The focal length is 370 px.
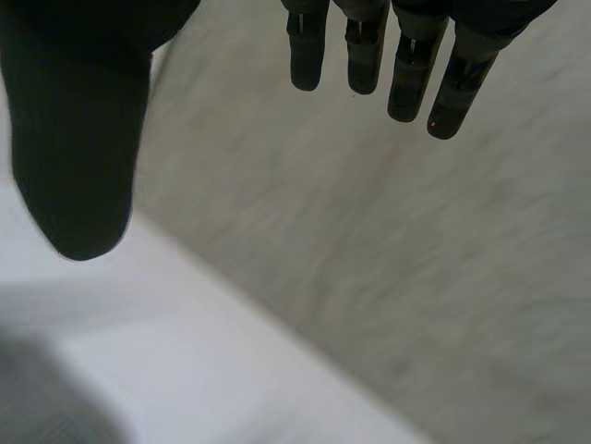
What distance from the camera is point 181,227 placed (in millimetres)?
819

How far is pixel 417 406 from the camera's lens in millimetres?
579

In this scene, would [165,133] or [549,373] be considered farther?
[165,133]

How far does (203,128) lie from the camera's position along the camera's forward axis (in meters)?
0.805

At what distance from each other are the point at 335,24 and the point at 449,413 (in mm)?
693

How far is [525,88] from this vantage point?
53.4 cm

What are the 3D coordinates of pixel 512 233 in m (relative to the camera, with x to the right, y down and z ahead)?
(0.325, 0.022, 0.534)

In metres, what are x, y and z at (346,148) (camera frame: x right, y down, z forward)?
(0.098, -0.127, 0.655)

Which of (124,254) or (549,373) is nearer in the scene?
(549,373)

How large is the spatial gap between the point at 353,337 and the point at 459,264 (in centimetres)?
21.6

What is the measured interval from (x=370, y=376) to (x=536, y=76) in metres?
0.534

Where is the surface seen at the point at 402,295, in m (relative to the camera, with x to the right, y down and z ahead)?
(0.181, 0.126, 0.599)

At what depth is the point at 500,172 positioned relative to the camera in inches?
21.42

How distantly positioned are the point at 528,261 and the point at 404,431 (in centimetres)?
31.8

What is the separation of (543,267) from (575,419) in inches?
8.09

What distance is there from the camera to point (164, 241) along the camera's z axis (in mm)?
800

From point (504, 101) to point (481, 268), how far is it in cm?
25.6

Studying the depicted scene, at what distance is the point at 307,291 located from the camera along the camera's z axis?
674 mm

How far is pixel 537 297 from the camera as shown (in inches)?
20.31

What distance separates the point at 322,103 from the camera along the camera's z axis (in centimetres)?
67.9
